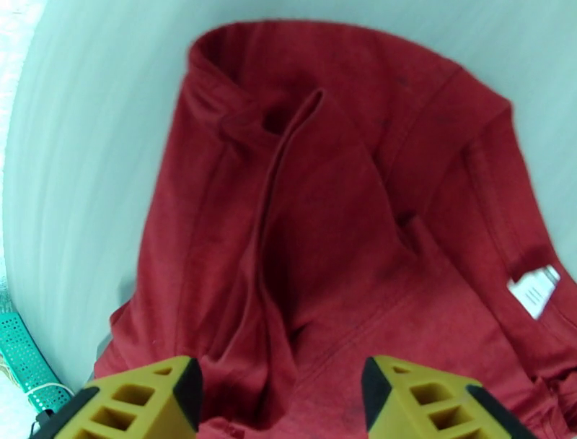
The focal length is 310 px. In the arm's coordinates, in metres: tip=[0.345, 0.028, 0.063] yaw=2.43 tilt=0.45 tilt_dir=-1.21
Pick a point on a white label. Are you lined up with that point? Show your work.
White label: at (533, 290)
Going straight down, the gripper lands at: (332, 312)
Error right in the image ≈ 0.091 m
Error up in the image ≈ 0.017 m
Image right, in the arm's axes = (cos(yaw), sin(yaw)) = (cos(2.43), sin(2.43)) = (-0.757, 0.653)
Image up, in the arm's axes = (-sin(yaw), cos(yaw)) = (-0.653, -0.757)
Move = error right · image right + error up · image up = 0.091 · (-0.757, 0.653) + 0.017 · (-0.653, -0.757) = (-0.080, 0.047) m
Goal = tip + move = (0.345, 0.028) + (-0.080, 0.047) = (0.265, 0.075) m
Length of the move = √((-0.080)² + 0.047²) = 0.093 m
Lined up (within 0.02 m)? 0.093 ≥ 0.02, so no
